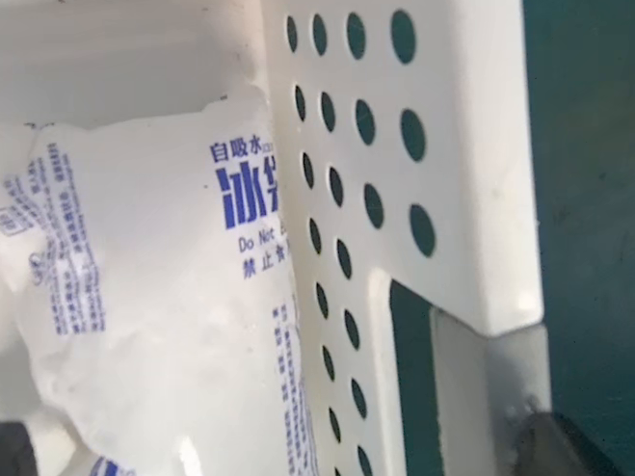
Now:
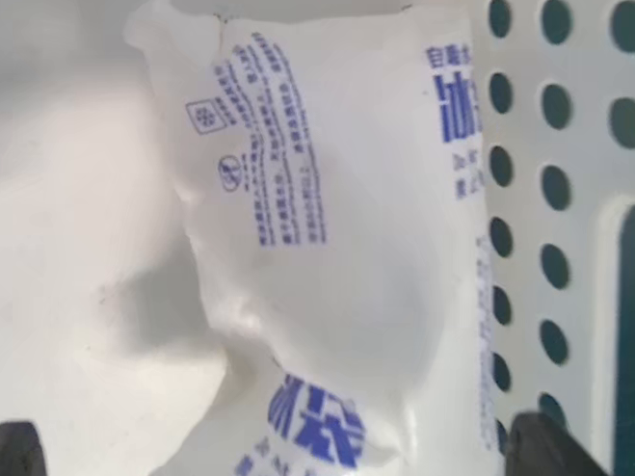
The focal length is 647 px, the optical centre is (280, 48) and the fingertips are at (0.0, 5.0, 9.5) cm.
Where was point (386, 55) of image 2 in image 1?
[171, 154]
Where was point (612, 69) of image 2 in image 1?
[359, 158]
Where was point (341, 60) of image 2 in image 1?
[126, 163]
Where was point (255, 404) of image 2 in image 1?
[81, 474]
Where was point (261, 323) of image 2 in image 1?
[65, 403]
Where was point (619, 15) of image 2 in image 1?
[358, 111]
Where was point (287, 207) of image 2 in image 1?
[74, 300]
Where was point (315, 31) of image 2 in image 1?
[109, 136]
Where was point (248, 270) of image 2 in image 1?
[51, 356]
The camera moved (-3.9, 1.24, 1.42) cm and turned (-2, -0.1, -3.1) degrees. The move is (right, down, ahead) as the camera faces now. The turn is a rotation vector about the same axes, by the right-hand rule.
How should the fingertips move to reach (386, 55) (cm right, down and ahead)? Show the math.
Match in image 1: (171, 154)
Lens distortion: small
With the camera's turn undone = (171, 154) rotated by (2, 0.1, 3.1) degrees = (168, 125)
Shift in x = 168 − 386 = -218 px
Pixels from centre = 168 − 280 = -112 px
Depth = (focal length × move right − pixels from centre × move ahead) ÷ shift = (647 × (-3.9) − (-112) × 1.42) ÷ (-218) = (-2523.3 − (-159.04)) ÷ (-218) = -2364.26 ÷ (-218) = 10.8 cm
Right of the camera = (x − centre x) × depth ÷ focal length = (386 − 280) × 10.8 ÷ 647 = 1.8 cm
Down from the camera = (y − centre y) × depth ÷ focal length = (55 − 48) × 10.8 ÷ 647 = 0.1 cm
Offset = (right, down, depth) − fingertips = (1.8, 0.1, 10.8) − (0.0, 5.0, 9.5) = (1.8, -4.9, 1.3) cm
Would the fingertips close on that exact spot? no
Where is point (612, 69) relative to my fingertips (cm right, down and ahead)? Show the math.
Match in image 1: (359, 158)
Lens distortion: small
With the camera's turn undone = (359, 158) rotated by (2, 0.1, 3.1) degrees = (354, 139)
Shift in x = 354 − 612 = -258 px
Pixels from centre = 354 − 280 = 74 px
Depth = (focal length × move right − pixels from centre × move ahead) ÷ shift = (647 × (-3.9) − 74 × 1.42) ÷ (-258) = (-2523.3 − 105.08) ÷ (-258) = -2628.38 ÷ (-258) = 10.2 cm
Right of the camera = (x − centre x) × depth ÷ focal length = (612 − 280) × 10.2 ÷ 647 = 5.2 cm
Down from the camera = (y − centre y) × depth ÷ focal length = (69 − 48) × 10.2 ÷ 647 = 0.3 cm
Offset = (right, down, depth) − fingertips = (5.2, 0.3, 10.2) − (0.0, 5.0, 9.5) = (5.2, -4.7, 0.7) cm
Would the fingertips close on that exact spot? no
